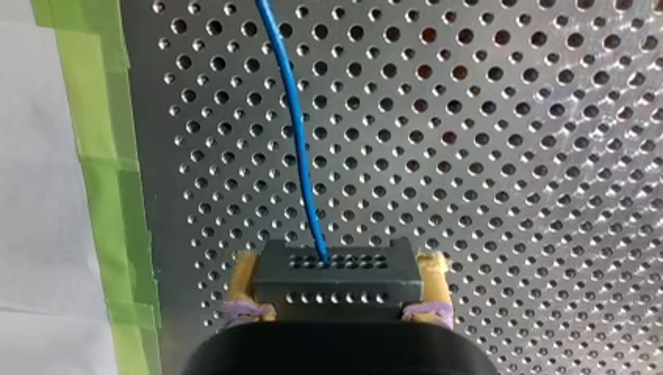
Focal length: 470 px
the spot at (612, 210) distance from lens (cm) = 32.3
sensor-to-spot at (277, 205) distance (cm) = 33.3
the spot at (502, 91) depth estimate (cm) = 28.6
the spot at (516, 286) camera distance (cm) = 36.0
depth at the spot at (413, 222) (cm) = 33.5
